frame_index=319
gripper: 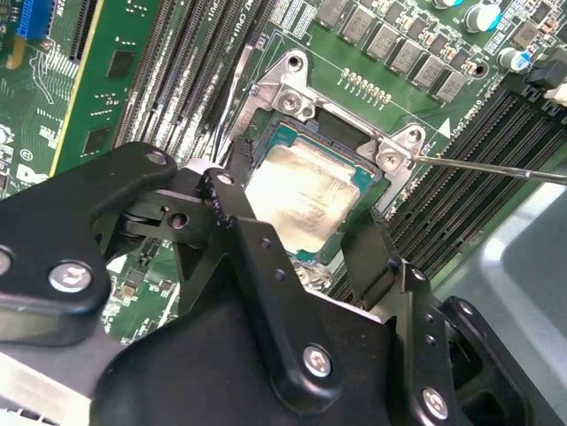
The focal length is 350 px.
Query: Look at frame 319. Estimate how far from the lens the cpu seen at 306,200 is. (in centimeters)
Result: 14.8 cm
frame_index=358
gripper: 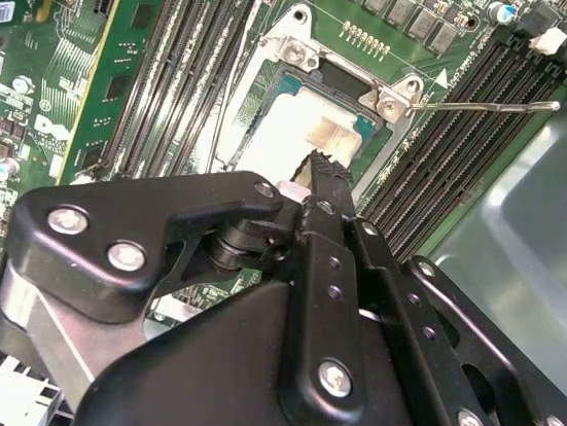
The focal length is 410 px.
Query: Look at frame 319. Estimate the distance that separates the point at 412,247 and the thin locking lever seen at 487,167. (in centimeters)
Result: 6.9 cm
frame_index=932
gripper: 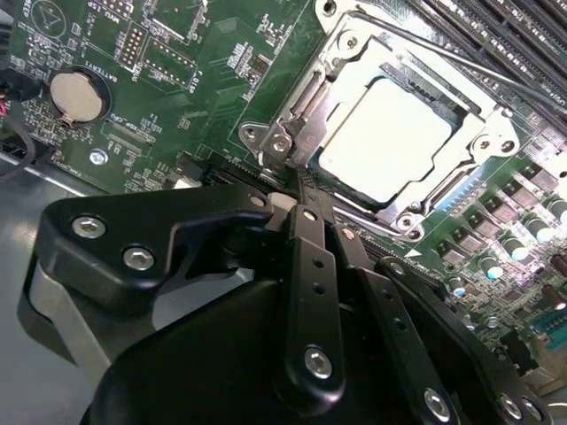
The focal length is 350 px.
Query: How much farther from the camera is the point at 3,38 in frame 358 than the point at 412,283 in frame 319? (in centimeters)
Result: 3.7 cm
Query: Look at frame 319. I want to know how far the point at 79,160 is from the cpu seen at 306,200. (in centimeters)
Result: 8.7 cm
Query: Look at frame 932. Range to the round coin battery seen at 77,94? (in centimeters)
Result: 13.7 cm
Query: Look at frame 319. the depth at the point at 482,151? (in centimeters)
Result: 14.3 cm
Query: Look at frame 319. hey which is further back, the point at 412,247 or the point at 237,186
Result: the point at 412,247
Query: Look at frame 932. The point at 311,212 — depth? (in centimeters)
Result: 12.2 cm
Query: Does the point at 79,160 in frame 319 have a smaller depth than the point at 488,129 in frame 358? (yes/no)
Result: yes
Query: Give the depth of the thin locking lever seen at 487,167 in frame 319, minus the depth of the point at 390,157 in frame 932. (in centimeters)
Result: -3.9 cm
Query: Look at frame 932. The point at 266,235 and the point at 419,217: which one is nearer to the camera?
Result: the point at 266,235
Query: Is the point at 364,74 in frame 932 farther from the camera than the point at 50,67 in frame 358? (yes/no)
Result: no
